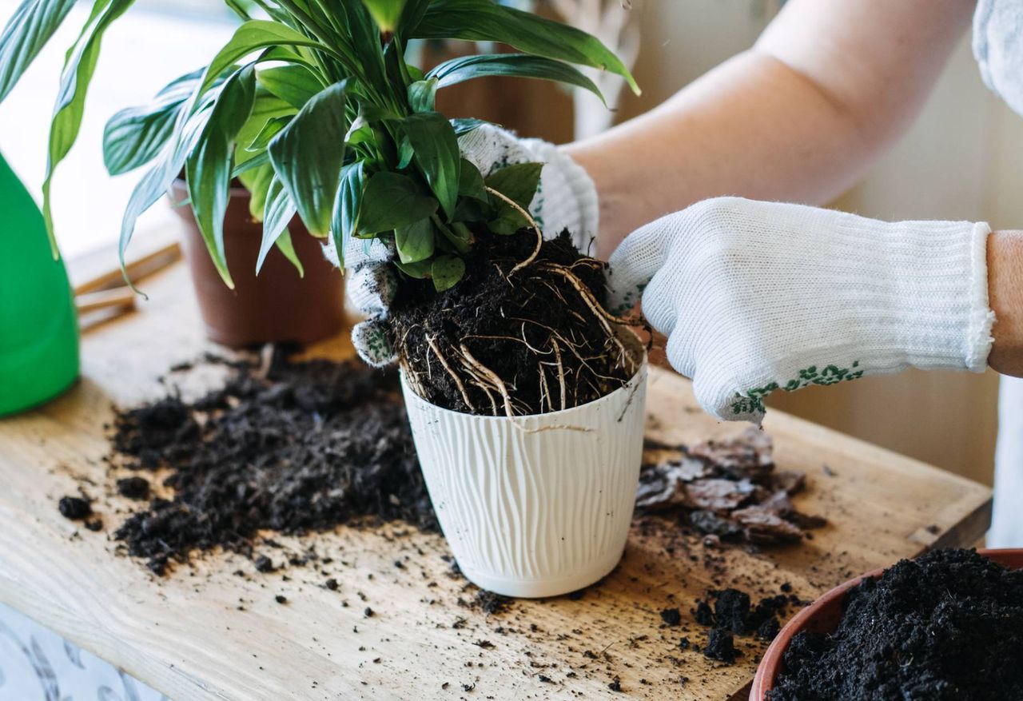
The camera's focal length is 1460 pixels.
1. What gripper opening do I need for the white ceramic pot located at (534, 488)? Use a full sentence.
The true width of the white ceramic pot located at (534, 488) is 11.1 cm.
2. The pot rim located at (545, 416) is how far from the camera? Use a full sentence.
Relative to the camera, the pot rim located at (545, 416) sits at a depth of 73.9 cm.
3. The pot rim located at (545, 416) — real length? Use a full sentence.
The longest measurement of the pot rim located at (545, 416) is around 12.6 cm.
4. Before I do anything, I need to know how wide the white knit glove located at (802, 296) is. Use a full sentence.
The span of the white knit glove located at (802, 296) from edge to edge is 8.9 cm.
